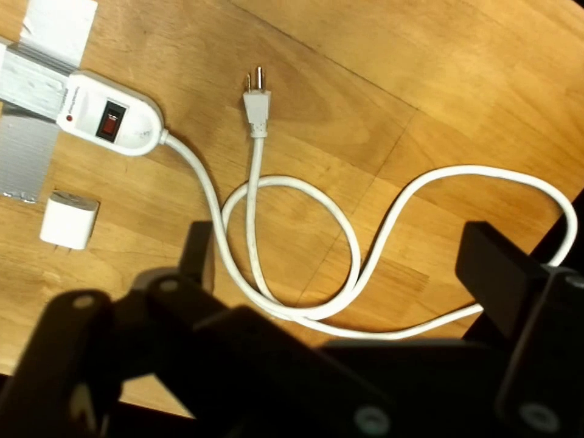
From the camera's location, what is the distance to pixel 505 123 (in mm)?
453

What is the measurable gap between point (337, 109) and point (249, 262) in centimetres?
17.5

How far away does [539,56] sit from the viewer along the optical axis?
43.1 centimetres

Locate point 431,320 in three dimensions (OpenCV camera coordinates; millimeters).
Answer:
(163, 120, 536)

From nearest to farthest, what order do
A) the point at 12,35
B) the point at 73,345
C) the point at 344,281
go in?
1. the point at 73,345
2. the point at 12,35
3. the point at 344,281

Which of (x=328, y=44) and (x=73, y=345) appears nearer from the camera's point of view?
(x=73, y=345)

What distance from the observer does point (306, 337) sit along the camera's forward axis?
0.522 metres

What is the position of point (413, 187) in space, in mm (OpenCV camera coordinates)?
(121, -32, 455)

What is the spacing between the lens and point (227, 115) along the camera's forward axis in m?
0.397

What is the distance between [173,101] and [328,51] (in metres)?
0.142

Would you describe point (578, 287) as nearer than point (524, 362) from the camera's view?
No

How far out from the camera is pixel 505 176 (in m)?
0.468

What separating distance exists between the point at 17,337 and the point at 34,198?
16.9 cm

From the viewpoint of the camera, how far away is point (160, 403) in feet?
1.748

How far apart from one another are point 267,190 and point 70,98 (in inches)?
7.44

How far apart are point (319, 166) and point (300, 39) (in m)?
0.116

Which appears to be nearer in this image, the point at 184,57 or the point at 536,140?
the point at 184,57

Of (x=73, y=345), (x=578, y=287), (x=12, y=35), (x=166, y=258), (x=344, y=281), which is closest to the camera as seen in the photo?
(x=73, y=345)

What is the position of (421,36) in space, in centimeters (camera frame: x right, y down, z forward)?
(11.3, -16.1, 40.3)

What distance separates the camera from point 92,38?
35.0cm

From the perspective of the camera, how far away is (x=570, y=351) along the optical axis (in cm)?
9.4

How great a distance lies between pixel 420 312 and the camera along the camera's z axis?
533 mm

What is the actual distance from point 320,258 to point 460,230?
15.6cm
